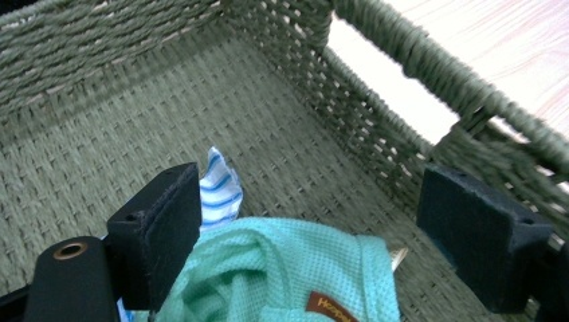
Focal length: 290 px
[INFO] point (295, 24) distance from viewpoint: 18 cm.
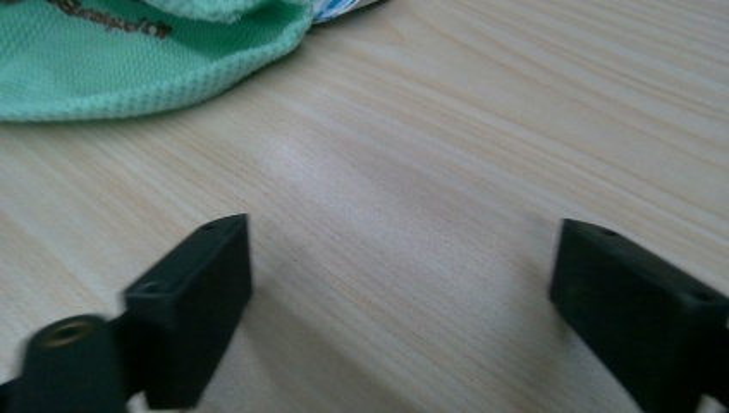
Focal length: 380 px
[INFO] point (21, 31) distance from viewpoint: 15 cm.
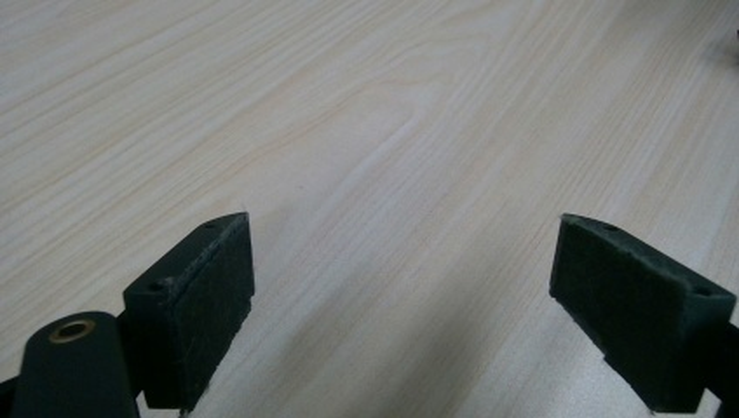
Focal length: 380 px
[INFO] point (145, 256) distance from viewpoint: 14 cm.
